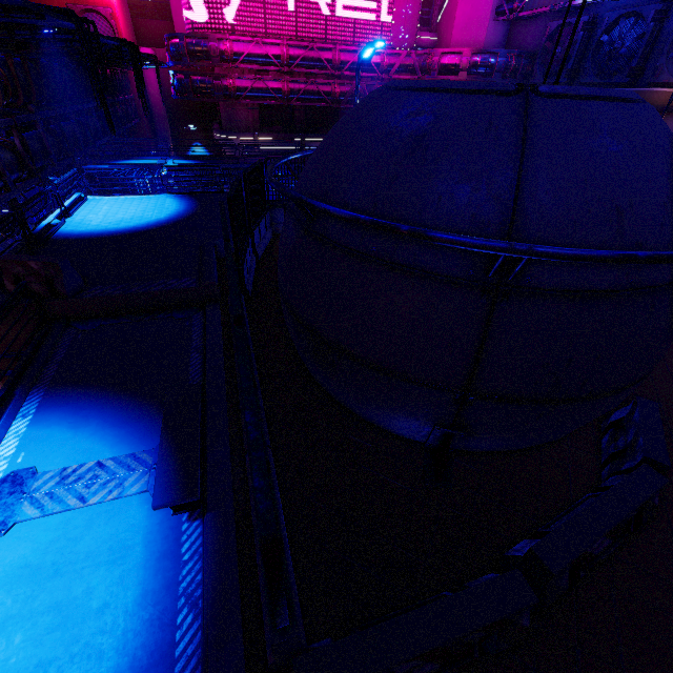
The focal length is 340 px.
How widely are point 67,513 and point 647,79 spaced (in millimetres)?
36993

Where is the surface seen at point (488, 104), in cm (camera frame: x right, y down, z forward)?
(185, -282, 409)

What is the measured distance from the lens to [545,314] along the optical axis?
13.0 feet

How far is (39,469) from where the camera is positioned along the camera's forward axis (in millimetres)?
5363

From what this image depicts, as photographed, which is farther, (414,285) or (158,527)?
(158,527)

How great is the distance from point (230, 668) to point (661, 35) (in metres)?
37.1

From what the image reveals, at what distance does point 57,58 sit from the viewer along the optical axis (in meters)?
17.6

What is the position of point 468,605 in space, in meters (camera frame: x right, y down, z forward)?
(1.32, 2.69, 3.37)

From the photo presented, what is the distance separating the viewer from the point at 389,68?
34344 mm

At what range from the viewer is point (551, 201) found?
3781mm

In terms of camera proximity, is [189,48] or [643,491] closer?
[643,491]

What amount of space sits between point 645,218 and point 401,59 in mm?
39410

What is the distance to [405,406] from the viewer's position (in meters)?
5.11

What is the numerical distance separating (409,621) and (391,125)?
5751mm

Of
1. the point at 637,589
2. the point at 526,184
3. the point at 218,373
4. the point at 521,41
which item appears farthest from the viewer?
the point at 521,41

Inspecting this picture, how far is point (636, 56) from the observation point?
22641 millimetres

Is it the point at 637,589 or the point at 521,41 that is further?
the point at 521,41

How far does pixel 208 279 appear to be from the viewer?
917 cm

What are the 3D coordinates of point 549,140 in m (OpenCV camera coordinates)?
(2.44, -2.25, 3.86)

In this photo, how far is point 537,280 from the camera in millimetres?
3865

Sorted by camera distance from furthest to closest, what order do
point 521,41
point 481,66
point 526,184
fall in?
point 521,41 → point 481,66 → point 526,184

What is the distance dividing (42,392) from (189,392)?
3303 millimetres

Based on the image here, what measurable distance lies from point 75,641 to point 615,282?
24.1ft
